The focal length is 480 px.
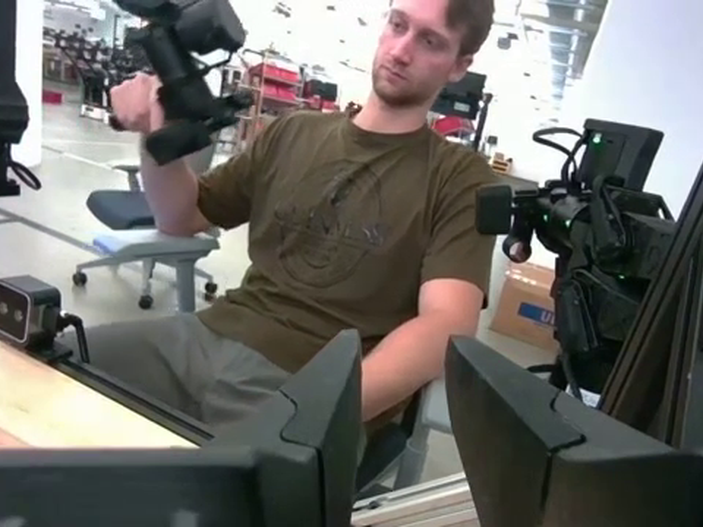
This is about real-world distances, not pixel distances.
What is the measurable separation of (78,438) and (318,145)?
18.97 inches

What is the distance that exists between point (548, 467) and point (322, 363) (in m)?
0.042

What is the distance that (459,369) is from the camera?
3.65 inches

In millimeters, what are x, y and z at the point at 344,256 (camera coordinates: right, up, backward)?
(-9, 9, -643)

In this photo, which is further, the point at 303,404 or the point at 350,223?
the point at 350,223

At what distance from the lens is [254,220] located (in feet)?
2.367

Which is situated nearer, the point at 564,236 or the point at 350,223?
the point at 564,236

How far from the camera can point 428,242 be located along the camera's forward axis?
63.1 centimetres

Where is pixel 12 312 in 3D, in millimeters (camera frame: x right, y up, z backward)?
(-284, -41, -398)

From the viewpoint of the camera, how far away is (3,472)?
36 millimetres

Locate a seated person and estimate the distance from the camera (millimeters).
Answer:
(344,220), 647 millimeters

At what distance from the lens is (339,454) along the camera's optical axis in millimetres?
72

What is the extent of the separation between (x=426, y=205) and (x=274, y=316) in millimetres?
260

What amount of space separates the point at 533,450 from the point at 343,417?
29mm

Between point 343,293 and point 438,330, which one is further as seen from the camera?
point 343,293

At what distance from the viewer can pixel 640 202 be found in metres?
0.447

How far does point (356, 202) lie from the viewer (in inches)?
25.40

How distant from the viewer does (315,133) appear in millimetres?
698
